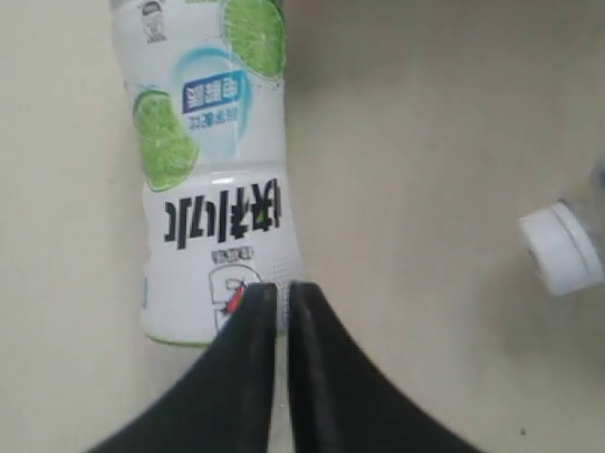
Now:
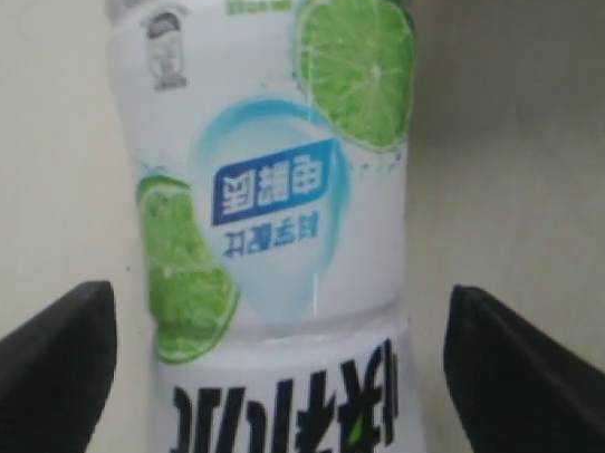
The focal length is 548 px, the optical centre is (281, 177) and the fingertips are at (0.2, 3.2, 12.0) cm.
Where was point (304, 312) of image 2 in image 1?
[232, 158]
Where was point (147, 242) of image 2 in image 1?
[143, 130]
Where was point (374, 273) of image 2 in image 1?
[266, 143]
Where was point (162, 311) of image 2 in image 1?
[155, 165]
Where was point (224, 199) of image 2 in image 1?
[188, 99]
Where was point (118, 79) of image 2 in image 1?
[124, 38]
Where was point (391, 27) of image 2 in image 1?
[269, 14]
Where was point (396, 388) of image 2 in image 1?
[280, 203]
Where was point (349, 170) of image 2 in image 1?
[251, 87]
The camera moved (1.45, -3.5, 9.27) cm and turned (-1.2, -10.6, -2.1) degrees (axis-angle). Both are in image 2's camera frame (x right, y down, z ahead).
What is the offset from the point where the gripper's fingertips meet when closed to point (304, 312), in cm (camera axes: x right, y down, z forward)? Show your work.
In image 1: (232, 158)
Lens distortion: small
Corrected for the turn = (232, 158) rotated by (1.2, 10.6, 2.1) degrees = (335, 147)
Parallax in y = 147 - 312 = -165 px
Pixels from centre = 147 - 177 = -30 px
Depth = (focal length * move down - pixels from centre * move ahead) / parallax = (548 * (-3.5) - (-30) * 9.27) / (-165) = (-1918 - (-278.1)) / (-165) = -1639.9 / (-165) = 9.9 cm
Right of the camera = (x - centre x) * depth / focal length = (304 - 281) * 9.9 / 548 = 0.4 cm
Down from the camera = (y - centre y) * depth / focal length = (312 - 177) * 9.9 / 548 = 2.4 cm
From the fingertips = (right, down, depth) - fingertips = (0.4, 2.4, 9.9) - (0.2, 3.2, 12.0) = (0.2, -0.8, -2.1) cm
Would the fingertips close on that exact spot? maybe
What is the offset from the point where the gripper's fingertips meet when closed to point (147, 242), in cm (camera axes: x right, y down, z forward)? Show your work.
In image 1: (143, 130)
Lens distortion: small
Corrected for the turn = (143, 130) rotated by (1.2, 10.6, 2.1) degrees = (249, 117)
Parallax in y = 117 - 242 = -125 px
Pixels from centre = 117 - 177 = -60 px
Depth = (focal length * move down - pixels from centre * move ahead) / parallax = (548 * (-3.5) - (-60) * 9.27) / (-125) = (-1918 - (-556.2)) / (-125) = -1361.8 / (-125) = 10.9 cm
Right of the camera = (x - centre x) * depth / focal length = (147 - 281) * 10.9 / 548 = -2.7 cm
Down from the camera = (y - centre y) * depth / focal length = (242 - 177) * 10.9 / 548 = 1.3 cm
From the fingertips = (right, down, depth) - fingertips = (-2.7, 1.3, 10.9) - (0.2, 3.2, 12.0) = (-2.9, -1.9, -1.1) cm
Would the fingertips close on that exact spot? no
